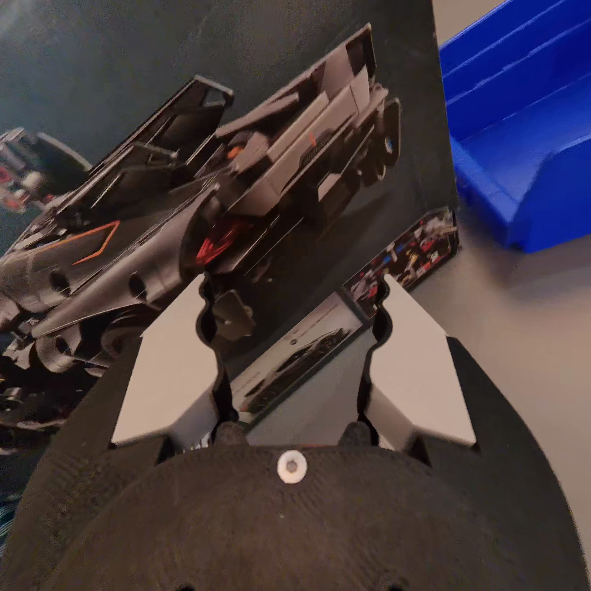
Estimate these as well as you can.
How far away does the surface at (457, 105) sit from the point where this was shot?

About 27.6 cm.

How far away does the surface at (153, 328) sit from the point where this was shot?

About 8.9 cm.

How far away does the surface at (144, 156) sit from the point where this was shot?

About 11.7 cm.

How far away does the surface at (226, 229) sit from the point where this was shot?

About 14.3 cm.

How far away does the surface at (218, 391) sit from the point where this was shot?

About 6.9 cm.

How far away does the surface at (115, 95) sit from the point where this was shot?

About 10.5 cm.

